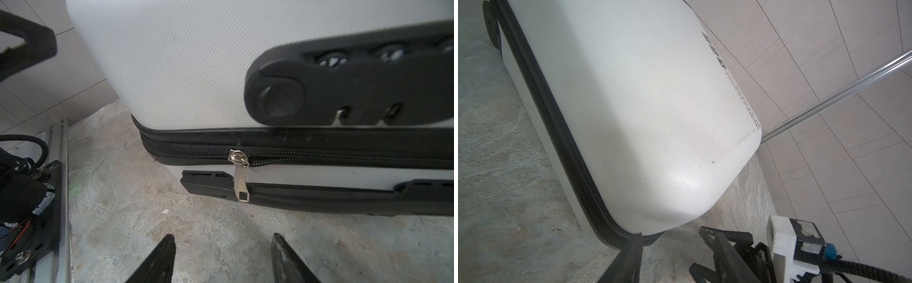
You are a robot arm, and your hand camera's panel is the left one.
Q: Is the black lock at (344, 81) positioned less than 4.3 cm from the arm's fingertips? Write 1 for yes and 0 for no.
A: 0
